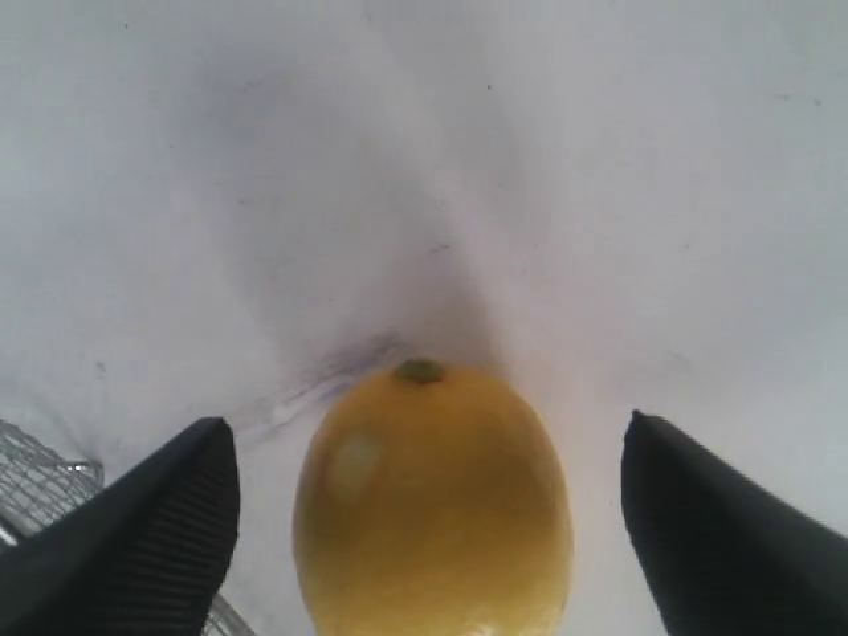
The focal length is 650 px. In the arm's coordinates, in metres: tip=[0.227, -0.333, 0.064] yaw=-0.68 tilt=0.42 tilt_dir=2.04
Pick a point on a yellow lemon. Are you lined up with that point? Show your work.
Yellow lemon: pixel (432, 504)
Spot straight below the gripper: (430, 462)
Offset right in the image ≈ 0.005 m
Offset up in the image ≈ -0.001 m
Image right, in the arm's axes = (cos(yaw), sin(yaw)) = (cos(-0.68), sin(-0.68)) = (0.778, -0.629)
Image up, in the arm's axes = (-sin(yaw), cos(yaw)) = (0.629, 0.778)
Move = offset right × image right + offset up × image up = 0.005 × (0.778, -0.629) + (-0.001) × (0.629, 0.778) = (0.003, -0.004) m
Goal = tip + move = (0.227, -0.333) + (0.003, -0.004) = (0.230, -0.337) m
Length of the move = √(0.003² + (-0.004)²) = 0.005 m
Lined up (within 0.02 m)? 0.005 < 0.02, so yes
